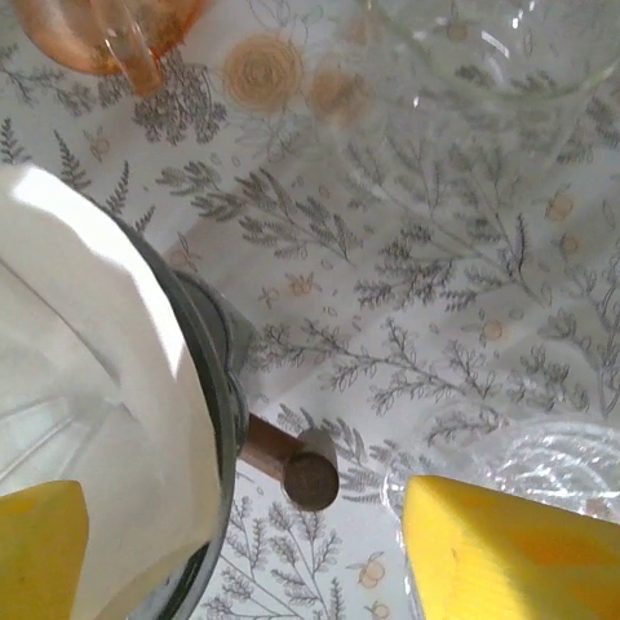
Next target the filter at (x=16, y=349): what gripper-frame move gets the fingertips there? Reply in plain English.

Looks like 5.8 cm to the left, 0.8 cm up and 4.3 cm forward.

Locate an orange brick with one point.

I can't tell, because I don't see any orange brick.

